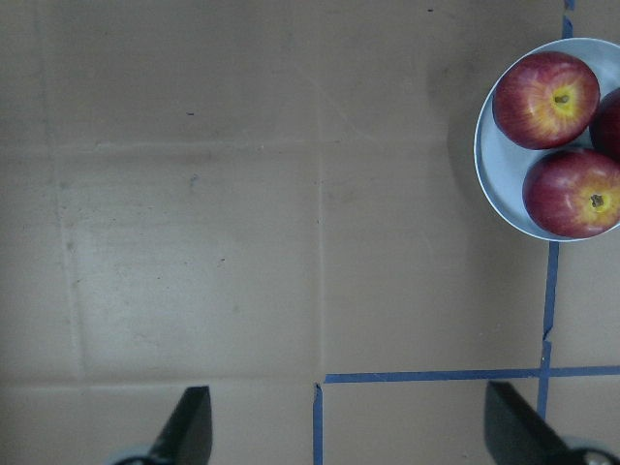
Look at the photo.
**Question:** Looking at a transparency of this image from the side where it reads correctly, is the plate at (x=502, y=162) to the right or left?
**Answer:** right

**Question:** Would the centre of the photo get closer to the apple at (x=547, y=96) if the apple were nudged slightly rightward?
**Answer:** no

